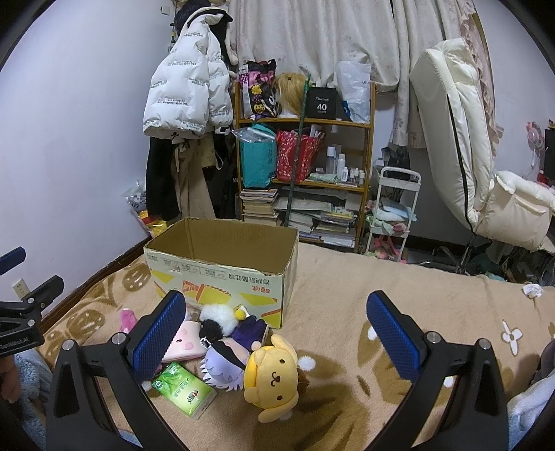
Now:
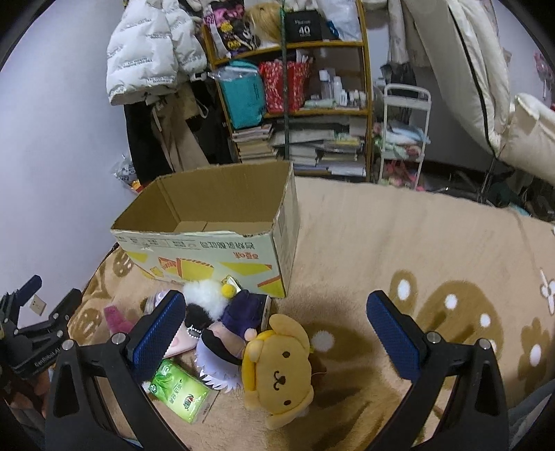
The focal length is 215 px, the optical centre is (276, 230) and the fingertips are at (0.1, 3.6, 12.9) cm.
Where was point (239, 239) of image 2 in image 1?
[260, 276]
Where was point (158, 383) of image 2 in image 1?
[164, 380]
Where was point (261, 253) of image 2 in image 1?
[273, 289]
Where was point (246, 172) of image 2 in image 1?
[261, 231]
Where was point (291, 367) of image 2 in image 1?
[285, 371]
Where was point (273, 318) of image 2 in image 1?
[274, 336]
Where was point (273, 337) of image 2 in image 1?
[273, 349]
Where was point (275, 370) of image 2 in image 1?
[273, 371]
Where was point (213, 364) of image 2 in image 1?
[221, 367]
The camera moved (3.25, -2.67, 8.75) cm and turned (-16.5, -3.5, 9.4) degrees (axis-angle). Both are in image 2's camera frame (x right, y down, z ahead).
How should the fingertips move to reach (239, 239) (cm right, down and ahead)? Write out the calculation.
Match in image 1: (260, 276)
Lens distortion: small
With the camera's turn undone = (260, 276) rotated by (16.5, 3.5, -9.4) degrees = (276, 214)
Disparity in x = 276 - 239 = 37 px
Pixels from centre = 276 - 276 = 0 px
Depth = (focal length * move right - pixels from centre * move ahead) / disparity = (215 * 3.25 - 0 * 8.75) / 37 = (698.75 - 0) / 37 = 698.75 / 37 = 18.9 cm
Right of the camera = (x - centre x) * depth / focal length = (239 - 276) * 18.9 / 215 = -3.3 cm
Down from the camera = (y - centre y) * depth / focal length = (239 - 230) * 18.9 / 215 = 0.8 cm
Offset = (right, down, depth) - fingertips = (-3.3, 0.8, 18.9) - (0.1, 3.6, 12.9) = (-3.4, -2.8, 6.0) cm
Would closing now pinch that exact spot? no
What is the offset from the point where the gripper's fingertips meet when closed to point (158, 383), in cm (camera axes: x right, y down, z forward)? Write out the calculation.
Match in image 1: (164, 380)
Lens distortion: large, but it has little effect on this depth
With the camera's turn undone = (164, 380) rotated by (16.5, 3.5, -9.4) degrees = (212, 311)
Disparity in y = 311 - 383 = -72 px
Pixels from centre = 311 - 230 = 81 px
Depth = (focal length * move down - pixels from centre * move ahead) / disparity = (215 * (-2.67) - 81 * 8.75) / (-72) = (-574.05 - 708.75) / (-72) = -1282.8 / (-72) = 17.8 cm
Right of the camera ~ -14.1 cm
Down from the camera ~ 18.3 cm
Offset = (right, down, depth) - fingertips = (-14.1, 18.3, 17.8) - (0.1, 3.6, 12.9) = (-14.2, 14.7, 4.9) cm
Would closing now pinch that exact spot? no
